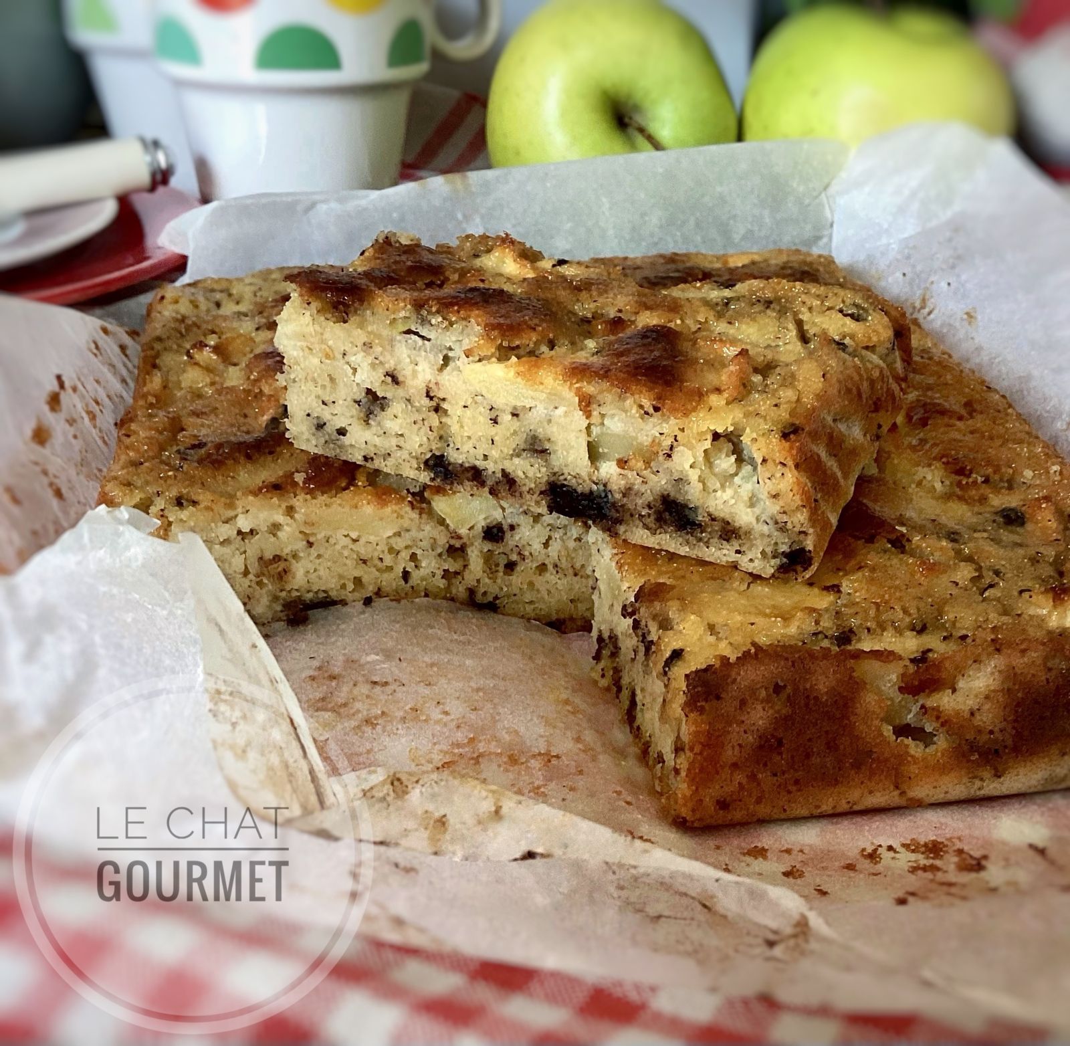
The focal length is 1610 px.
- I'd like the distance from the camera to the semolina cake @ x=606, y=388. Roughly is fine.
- Roughly 34 cm
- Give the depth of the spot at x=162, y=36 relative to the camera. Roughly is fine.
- Roughly 41 cm
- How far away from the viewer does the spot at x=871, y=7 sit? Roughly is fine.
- Roughly 47 cm
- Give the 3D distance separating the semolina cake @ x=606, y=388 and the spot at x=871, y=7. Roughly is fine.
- Roughly 19 cm
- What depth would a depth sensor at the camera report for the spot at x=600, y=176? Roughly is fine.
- Roughly 48 cm
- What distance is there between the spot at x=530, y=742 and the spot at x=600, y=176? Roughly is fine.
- Roughly 20 cm
